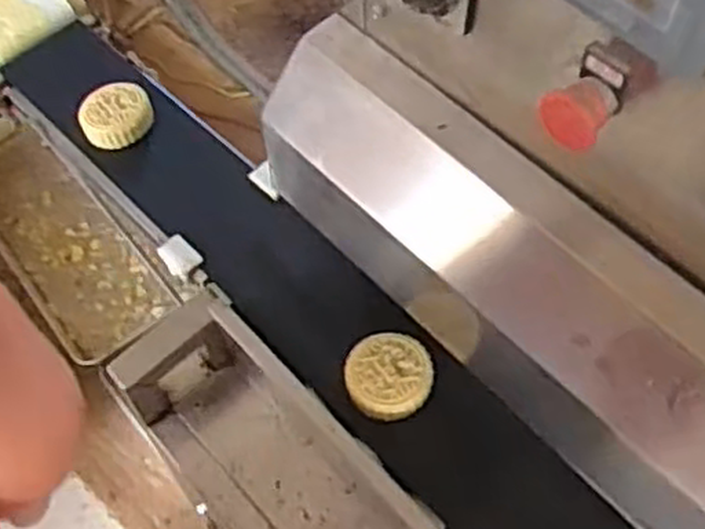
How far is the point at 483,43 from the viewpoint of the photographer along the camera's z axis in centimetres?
60.8

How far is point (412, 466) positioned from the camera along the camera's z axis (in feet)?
2.521

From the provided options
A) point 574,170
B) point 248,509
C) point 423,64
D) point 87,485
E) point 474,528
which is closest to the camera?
point 574,170

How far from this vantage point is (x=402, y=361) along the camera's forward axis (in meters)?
0.766

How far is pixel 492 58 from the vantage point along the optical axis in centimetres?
61.1

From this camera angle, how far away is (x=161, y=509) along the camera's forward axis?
56.95 inches

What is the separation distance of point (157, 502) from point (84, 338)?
1.021ft

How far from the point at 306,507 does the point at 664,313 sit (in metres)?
0.393

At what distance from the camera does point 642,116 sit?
1.700 feet

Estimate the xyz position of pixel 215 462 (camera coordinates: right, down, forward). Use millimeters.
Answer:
(-129, 186, 858)

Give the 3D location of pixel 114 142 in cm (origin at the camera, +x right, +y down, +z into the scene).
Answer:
(-24.1, -12.4, 92.4)

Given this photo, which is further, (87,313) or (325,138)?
(87,313)

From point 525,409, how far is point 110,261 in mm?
1101

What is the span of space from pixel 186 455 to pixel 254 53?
1.282m

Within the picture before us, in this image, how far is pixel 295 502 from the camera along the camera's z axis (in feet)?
2.728

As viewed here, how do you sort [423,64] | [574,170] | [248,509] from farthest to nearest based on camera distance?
[248,509] → [423,64] → [574,170]

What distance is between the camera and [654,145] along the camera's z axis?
528 millimetres

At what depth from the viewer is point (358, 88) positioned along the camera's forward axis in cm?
67.9

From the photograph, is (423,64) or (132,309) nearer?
(423,64)

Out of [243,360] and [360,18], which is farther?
[243,360]

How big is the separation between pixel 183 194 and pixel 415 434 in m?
0.335

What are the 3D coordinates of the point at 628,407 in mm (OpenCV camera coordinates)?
(172, 89, 579)

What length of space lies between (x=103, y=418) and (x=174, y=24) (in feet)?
2.874
